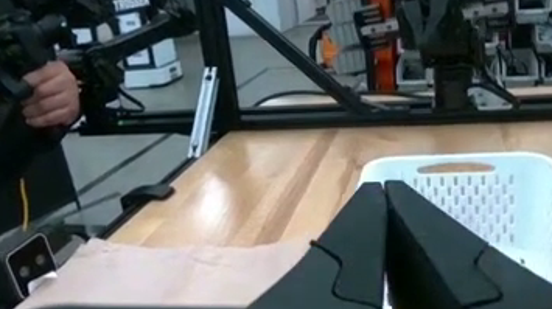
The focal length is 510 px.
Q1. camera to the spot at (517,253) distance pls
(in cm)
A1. The spot at (517,253) sits about 41.0 cm away.

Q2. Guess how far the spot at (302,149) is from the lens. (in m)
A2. The depth is 0.734 m.

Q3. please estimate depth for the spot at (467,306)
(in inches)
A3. Close to 2.2 in.

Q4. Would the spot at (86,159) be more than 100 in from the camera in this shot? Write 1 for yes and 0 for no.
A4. 1

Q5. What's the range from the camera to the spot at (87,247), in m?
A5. The spot at (87,247) sits about 0.519 m away.

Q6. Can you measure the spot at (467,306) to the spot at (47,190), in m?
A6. They're about 2.981 m apart.

